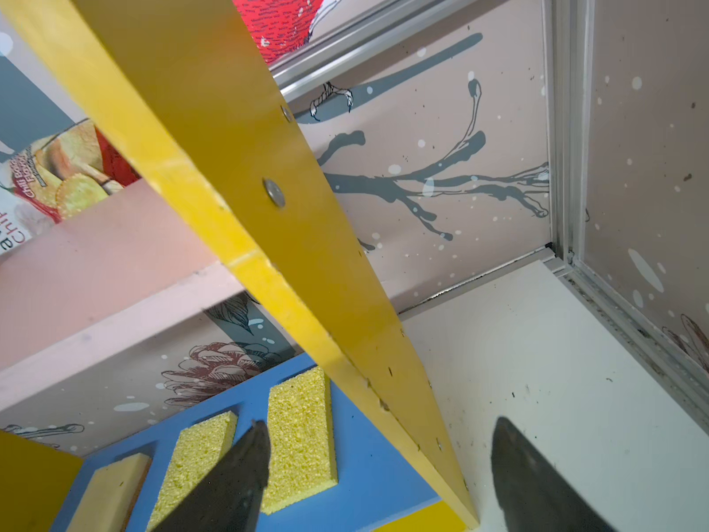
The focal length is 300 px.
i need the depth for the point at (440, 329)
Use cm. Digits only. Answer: 51.6
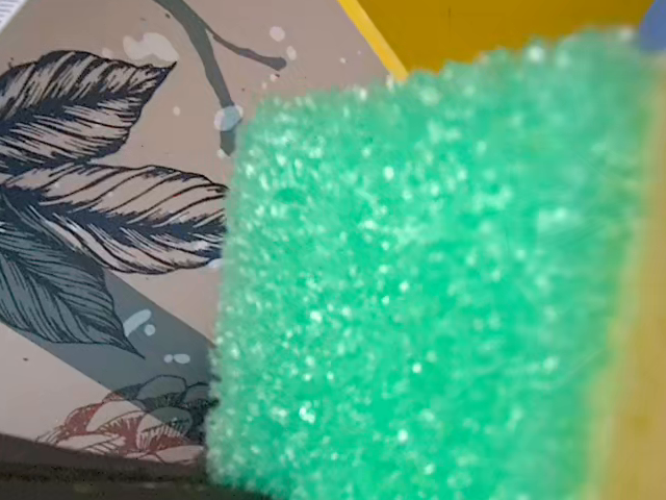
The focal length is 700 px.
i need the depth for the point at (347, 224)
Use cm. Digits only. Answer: 8.9
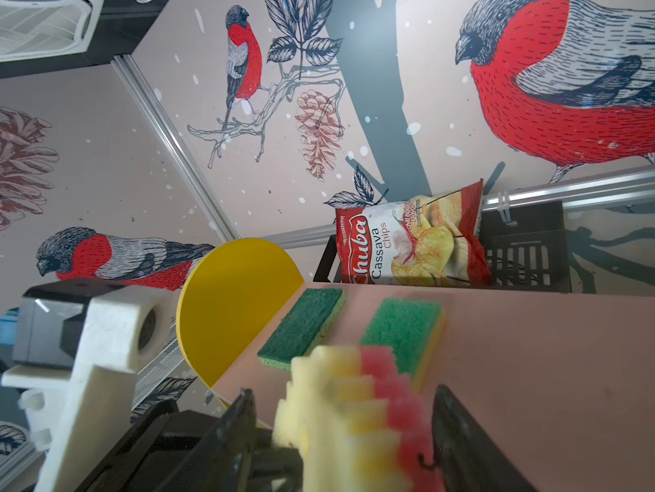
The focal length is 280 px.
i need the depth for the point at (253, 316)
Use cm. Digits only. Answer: 41.8
